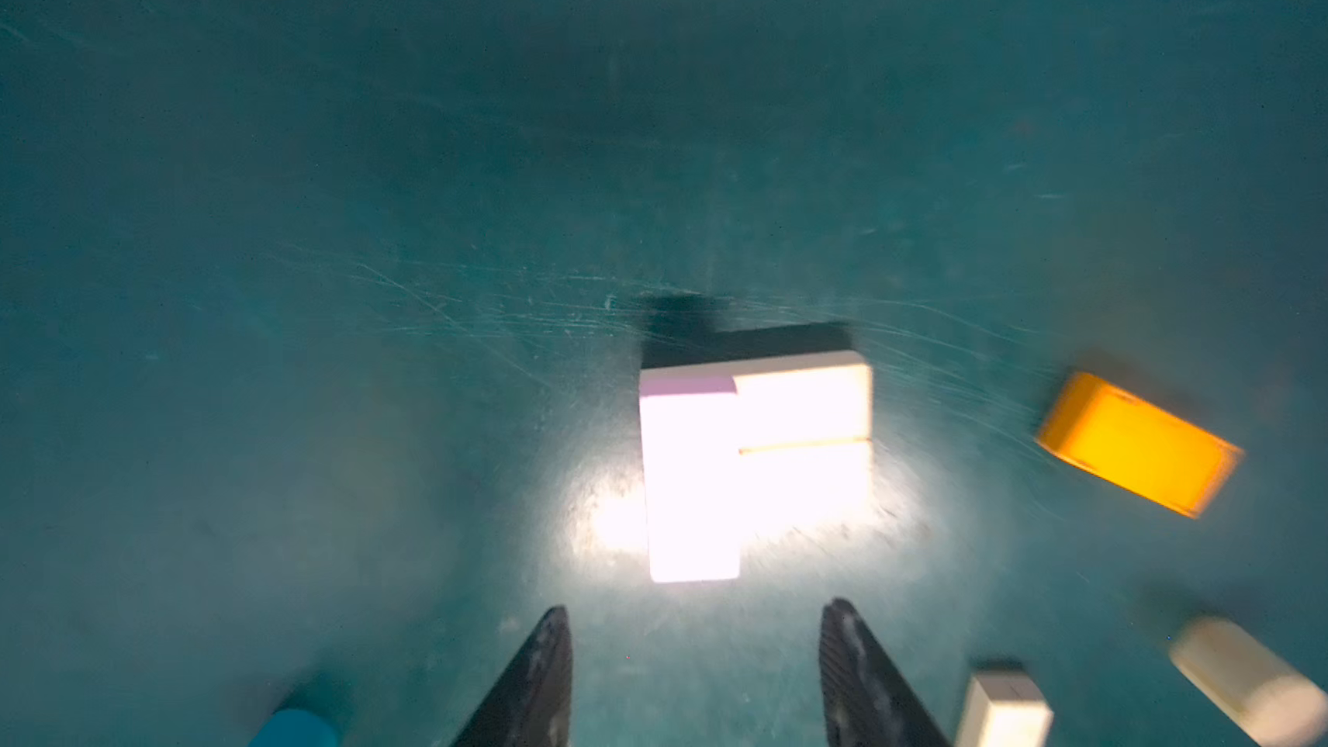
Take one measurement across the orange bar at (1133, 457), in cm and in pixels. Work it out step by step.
Actual size ≈ 2.9 cm
Endpoints: (1120, 485), (1159, 408)
Apparent size = √((1159 − 1120)² + (485 − 408)²) = 86 px
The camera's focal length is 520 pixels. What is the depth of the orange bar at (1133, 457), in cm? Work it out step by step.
Distance from the camera = focal length × actual size ÷ apparent size = 520 × 2.9 ÷ 86 = 17.5 cm
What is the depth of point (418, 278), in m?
0.174
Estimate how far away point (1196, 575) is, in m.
0.217
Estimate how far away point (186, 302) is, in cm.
17.2
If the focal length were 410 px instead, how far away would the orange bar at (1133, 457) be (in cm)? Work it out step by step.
Distance from the camera = focal length × actual size ÷ apparent size = 410 × 2.9 ÷ 86 = 13.8 cm
